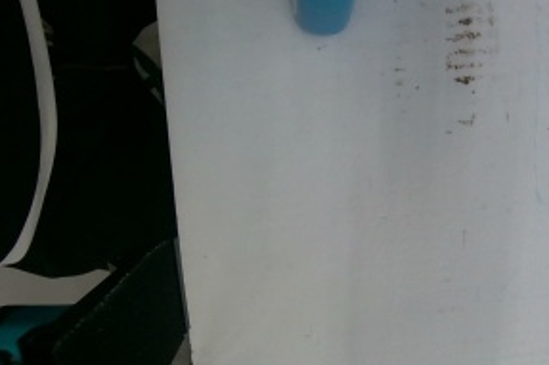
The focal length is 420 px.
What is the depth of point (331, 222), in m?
0.344
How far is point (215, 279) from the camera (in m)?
0.343
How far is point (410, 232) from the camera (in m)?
0.351
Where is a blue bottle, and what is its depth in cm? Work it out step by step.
Position in the image: (320, 18)
Opposite edges: (295, 15), (349, 15)
Apparent span = 349 - 295 = 54 px
Physical span ≈ 3.9 cm
Depth = focal length * physical span / apparent span = 420 * 3.9 / 54 = 30.3 cm
